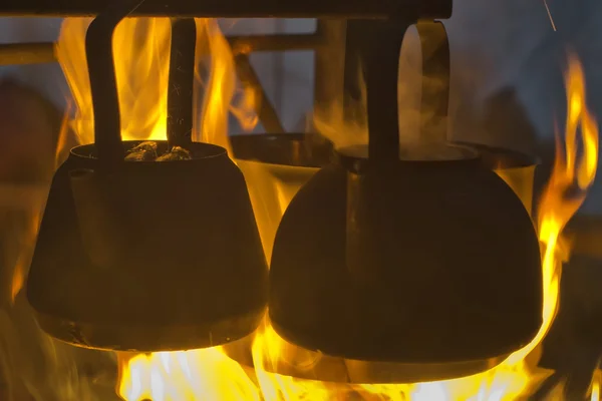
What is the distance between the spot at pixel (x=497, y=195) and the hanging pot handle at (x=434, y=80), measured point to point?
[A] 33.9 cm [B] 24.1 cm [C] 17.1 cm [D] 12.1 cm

C

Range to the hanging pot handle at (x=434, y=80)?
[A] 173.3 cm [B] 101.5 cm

B

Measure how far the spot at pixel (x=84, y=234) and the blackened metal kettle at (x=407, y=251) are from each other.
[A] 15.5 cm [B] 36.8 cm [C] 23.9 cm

C

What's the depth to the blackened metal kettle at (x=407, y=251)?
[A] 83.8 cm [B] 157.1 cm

A

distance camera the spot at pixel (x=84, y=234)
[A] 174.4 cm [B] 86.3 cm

B

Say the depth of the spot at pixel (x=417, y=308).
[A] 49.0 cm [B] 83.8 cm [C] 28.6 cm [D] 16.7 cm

B

